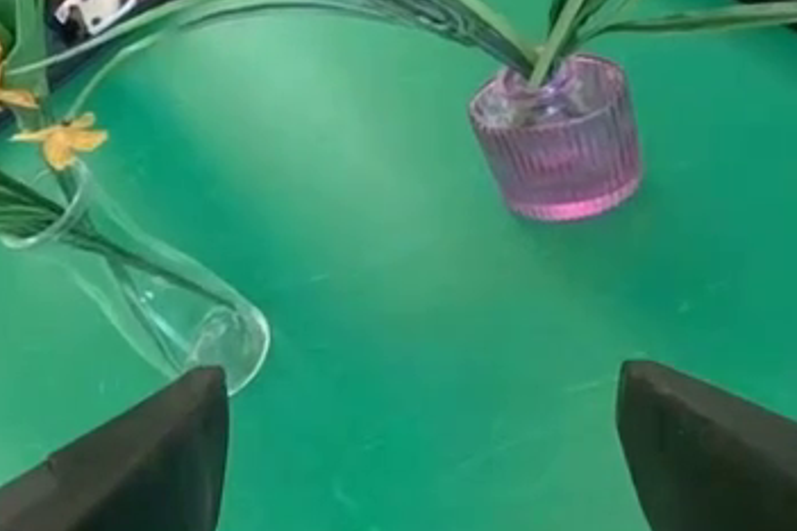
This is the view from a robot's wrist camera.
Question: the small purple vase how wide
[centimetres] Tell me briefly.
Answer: Just about 7 centimetres.

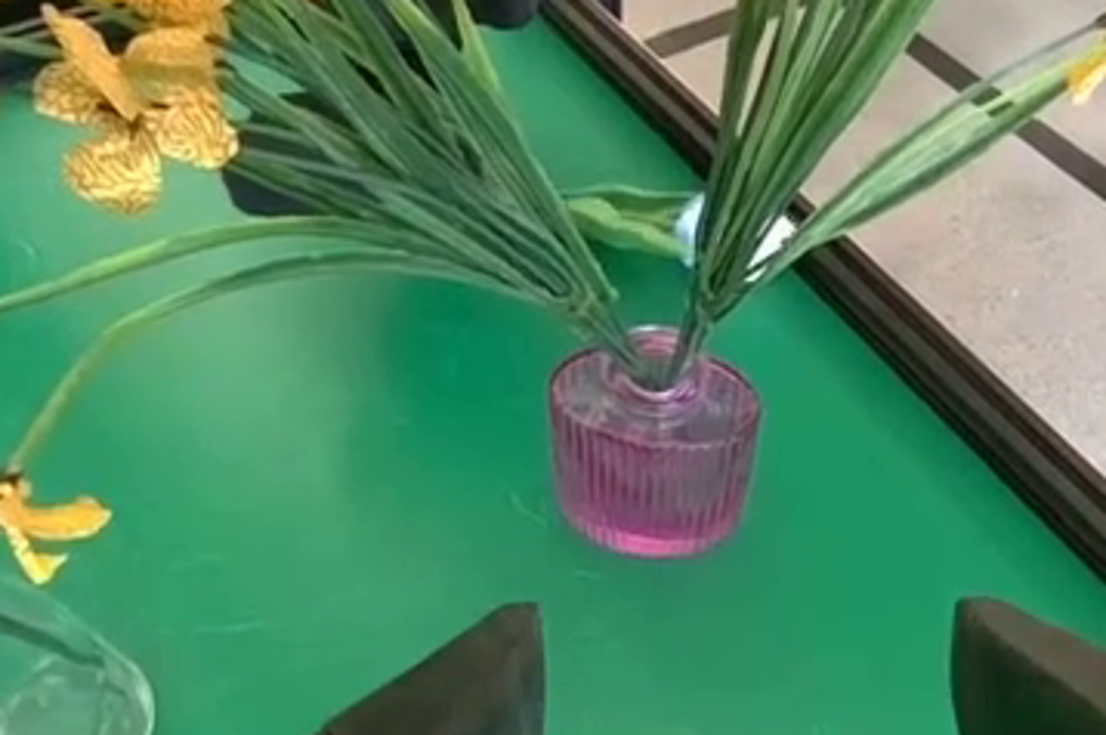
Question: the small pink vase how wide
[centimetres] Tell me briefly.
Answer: Just about 7 centimetres.

